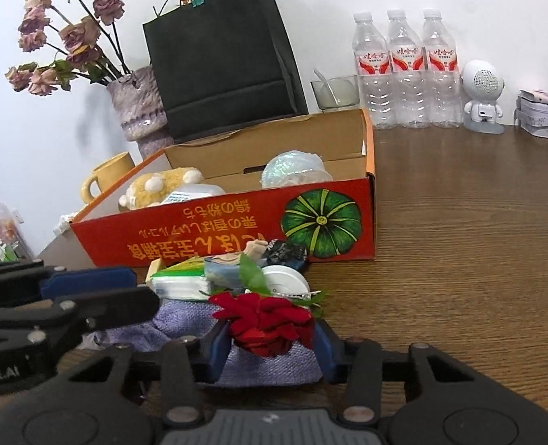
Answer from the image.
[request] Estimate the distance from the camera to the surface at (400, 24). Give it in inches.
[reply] 16.0 in.
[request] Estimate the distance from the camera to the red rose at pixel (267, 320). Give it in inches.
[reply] 4.9 in.
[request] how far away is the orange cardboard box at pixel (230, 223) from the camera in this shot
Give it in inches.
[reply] 9.2 in.
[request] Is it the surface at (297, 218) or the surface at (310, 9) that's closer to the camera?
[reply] The surface at (297, 218).
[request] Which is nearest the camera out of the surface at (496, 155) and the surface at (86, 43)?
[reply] The surface at (496, 155).
